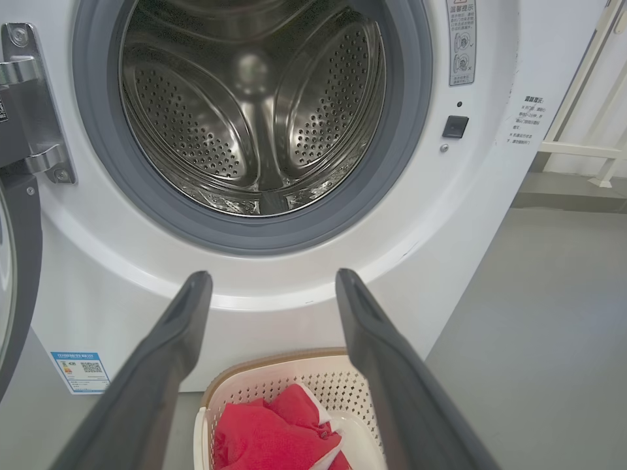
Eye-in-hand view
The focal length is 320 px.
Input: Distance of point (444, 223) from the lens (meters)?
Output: 0.41 meters
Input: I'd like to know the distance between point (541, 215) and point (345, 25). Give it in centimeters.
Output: 133 centimeters
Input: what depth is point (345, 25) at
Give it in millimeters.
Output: 587 millimeters
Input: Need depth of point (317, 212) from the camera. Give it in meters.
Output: 0.42 meters
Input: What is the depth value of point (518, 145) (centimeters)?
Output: 36 centimeters
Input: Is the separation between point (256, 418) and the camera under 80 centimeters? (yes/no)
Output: Yes
